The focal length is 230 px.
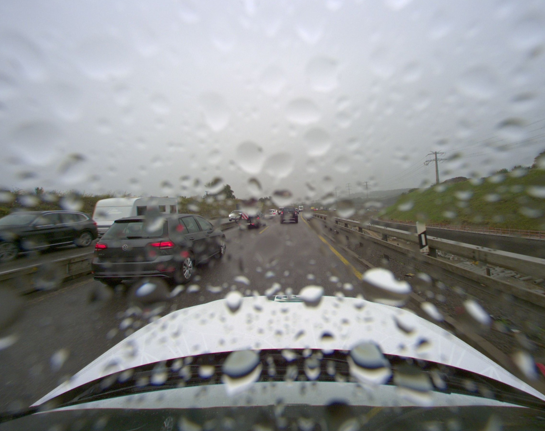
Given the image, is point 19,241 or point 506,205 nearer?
point 19,241

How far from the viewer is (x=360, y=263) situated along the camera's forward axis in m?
5.94

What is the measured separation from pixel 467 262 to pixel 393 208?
54190 mm

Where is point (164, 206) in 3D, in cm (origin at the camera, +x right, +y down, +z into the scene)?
(-776, -67, 1724)

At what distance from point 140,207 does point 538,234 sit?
59.7 meters

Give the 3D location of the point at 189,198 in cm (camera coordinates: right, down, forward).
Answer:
(-1972, -402, 5690)

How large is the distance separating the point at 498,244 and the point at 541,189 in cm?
1951

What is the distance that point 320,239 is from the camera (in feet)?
35.1

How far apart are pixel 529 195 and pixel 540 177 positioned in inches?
531

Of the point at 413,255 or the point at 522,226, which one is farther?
the point at 522,226

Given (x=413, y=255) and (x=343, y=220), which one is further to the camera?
(x=343, y=220)

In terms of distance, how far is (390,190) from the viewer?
3972mm

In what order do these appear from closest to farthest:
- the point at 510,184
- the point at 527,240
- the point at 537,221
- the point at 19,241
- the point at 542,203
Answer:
the point at 19,241, the point at 527,240, the point at 537,221, the point at 542,203, the point at 510,184

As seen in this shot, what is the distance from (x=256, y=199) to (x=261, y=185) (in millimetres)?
1068

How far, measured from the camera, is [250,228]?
17095 mm

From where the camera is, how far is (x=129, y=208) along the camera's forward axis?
1478cm

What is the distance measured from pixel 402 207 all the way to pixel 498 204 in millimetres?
75163

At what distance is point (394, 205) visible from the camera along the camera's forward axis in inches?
157

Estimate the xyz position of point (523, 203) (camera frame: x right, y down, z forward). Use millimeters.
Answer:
(55361, -2529, 48308)

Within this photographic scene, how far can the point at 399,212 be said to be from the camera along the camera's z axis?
156 inches

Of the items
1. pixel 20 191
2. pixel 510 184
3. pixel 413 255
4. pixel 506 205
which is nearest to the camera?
pixel 413 255

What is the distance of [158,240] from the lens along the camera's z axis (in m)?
4.10

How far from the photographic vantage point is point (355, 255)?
6635 mm
